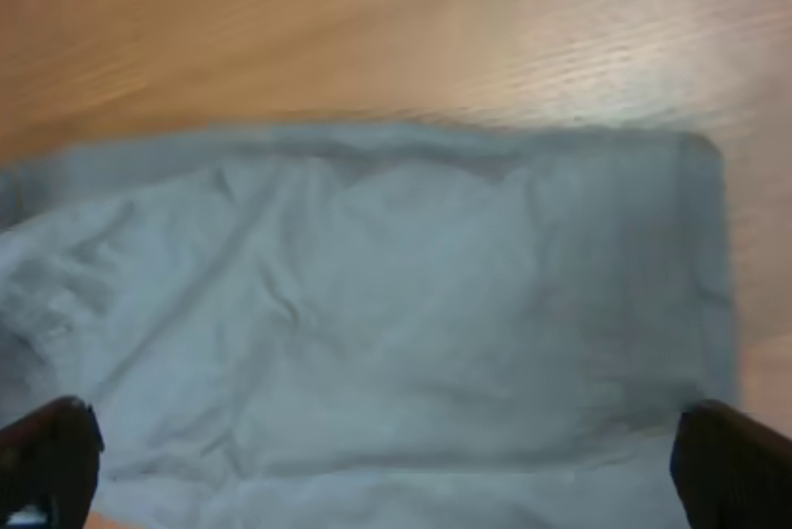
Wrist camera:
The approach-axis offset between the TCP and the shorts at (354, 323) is 229 mm.
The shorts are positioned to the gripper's left.
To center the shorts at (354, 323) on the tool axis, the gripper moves 20 mm to the left and 143 mm down.
